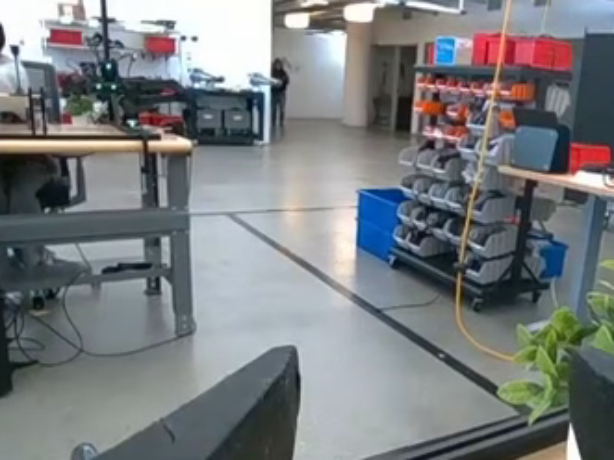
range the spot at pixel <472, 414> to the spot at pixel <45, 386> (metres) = 1.50
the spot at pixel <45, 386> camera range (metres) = 2.16
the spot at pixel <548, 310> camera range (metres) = 3.05
